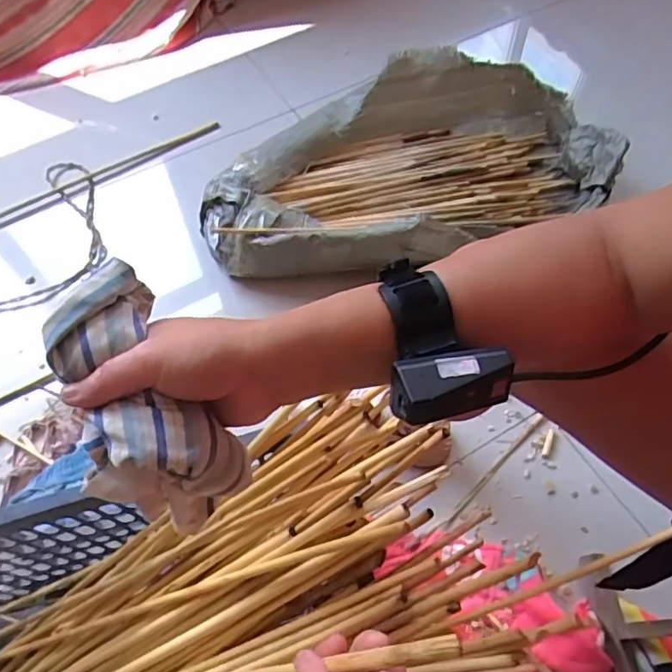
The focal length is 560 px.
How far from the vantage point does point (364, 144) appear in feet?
3.599

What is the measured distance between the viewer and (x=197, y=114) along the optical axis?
4.568 ft

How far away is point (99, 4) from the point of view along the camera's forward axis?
1.178 metres

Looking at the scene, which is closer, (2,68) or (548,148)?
(548,148)

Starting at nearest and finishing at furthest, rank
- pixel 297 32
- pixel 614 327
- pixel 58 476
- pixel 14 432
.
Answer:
pixel 614 327, pixel 58 476, pixel 14 432, pixel 297 32

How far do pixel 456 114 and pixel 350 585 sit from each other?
3.204 feet

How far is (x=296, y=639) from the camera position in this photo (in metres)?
0.448

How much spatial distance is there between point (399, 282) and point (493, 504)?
0.562m

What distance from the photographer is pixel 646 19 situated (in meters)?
1.254

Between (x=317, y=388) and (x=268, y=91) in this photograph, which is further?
(x=268, y=91)

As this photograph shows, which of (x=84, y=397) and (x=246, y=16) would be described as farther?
(x=246, y=16)

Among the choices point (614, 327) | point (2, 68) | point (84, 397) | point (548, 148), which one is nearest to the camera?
point (84, 397)

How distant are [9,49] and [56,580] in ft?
3.682

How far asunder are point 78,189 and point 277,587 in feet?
3.039

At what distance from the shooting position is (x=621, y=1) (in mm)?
1236

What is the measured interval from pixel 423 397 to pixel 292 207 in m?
0.722

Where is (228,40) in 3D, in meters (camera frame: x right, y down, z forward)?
(-0.250, -0.691, 1.313)

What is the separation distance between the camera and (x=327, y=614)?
17.48 inches

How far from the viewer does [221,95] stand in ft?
4.359

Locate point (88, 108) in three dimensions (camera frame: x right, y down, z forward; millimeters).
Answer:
(-597, -550, 1358)

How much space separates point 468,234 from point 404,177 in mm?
211

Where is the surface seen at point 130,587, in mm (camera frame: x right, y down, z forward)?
(-194, 237, 531)

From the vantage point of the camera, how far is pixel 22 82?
1280 mm
